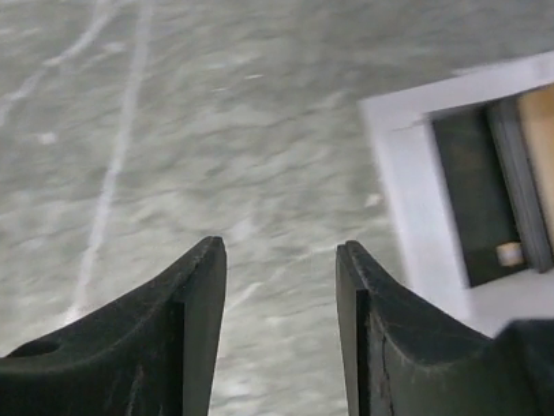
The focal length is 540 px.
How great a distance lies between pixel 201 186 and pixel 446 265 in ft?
0.40

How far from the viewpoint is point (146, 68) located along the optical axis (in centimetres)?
25.5

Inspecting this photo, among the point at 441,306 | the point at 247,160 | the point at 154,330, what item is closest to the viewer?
the point at 154,330

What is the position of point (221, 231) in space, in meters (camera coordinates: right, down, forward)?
(-0.027, 0.011, 0.271)

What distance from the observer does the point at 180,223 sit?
27.0 cm

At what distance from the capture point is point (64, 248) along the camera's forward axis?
27.2 cm

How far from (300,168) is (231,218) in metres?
0.04

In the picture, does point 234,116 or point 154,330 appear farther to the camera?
point 234,116

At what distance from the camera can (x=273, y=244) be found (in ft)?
0.90

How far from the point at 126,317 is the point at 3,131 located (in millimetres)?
206

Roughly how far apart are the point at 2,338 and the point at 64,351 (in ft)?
0.79

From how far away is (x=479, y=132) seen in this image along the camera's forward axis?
25.3 cm

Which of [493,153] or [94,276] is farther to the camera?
[94,276]

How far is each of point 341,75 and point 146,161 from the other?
0.10 m

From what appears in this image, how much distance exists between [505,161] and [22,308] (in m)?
0.25

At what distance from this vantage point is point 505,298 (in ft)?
0.85

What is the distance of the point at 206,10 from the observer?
0.25 m

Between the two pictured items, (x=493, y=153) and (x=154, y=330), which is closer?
(x=154, y=330)

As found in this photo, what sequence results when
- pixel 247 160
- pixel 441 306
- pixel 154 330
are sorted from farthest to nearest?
pixel 247 160 → pixel 441 306 → pixel 154 330

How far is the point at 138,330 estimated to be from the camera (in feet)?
0.27

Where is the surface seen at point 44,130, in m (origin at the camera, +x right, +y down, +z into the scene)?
(-0.111, -0.037, 0.260)

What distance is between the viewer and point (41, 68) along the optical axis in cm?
25.4

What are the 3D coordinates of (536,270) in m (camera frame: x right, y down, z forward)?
(0.127, 0.031, 0.257)
